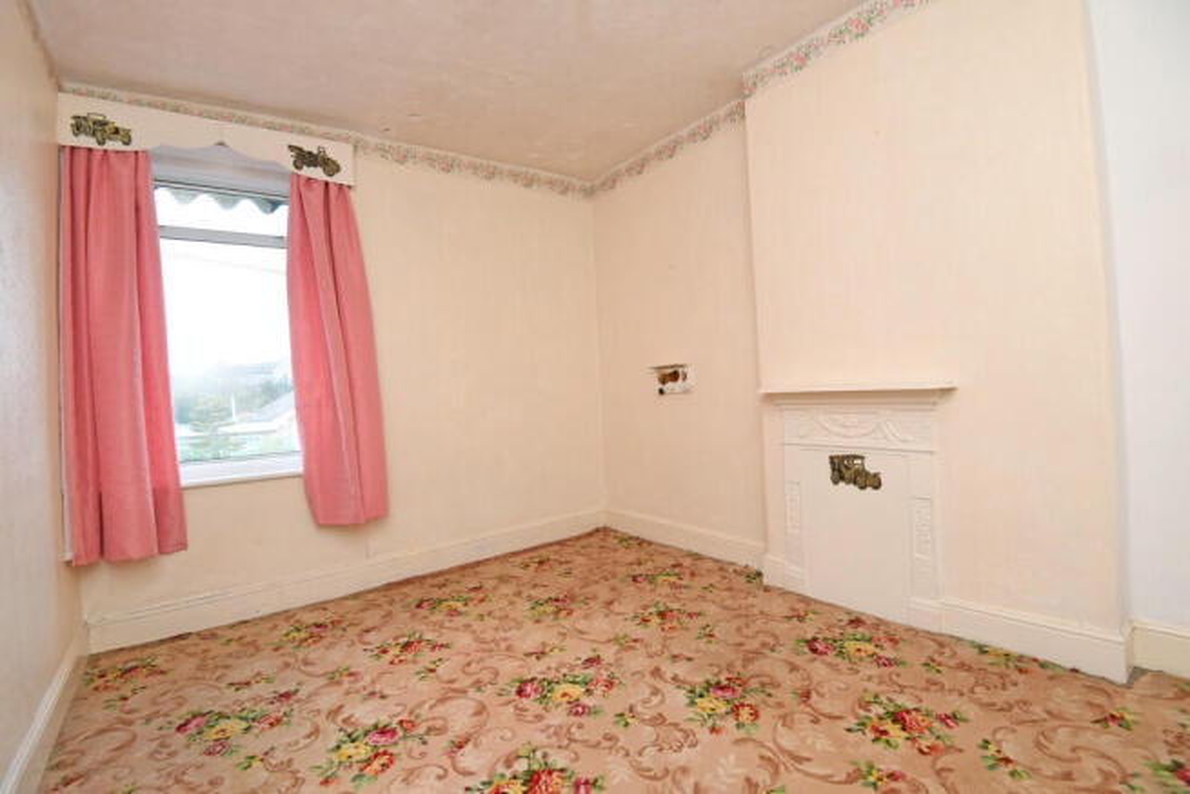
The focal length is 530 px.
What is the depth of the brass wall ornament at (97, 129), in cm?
232.7
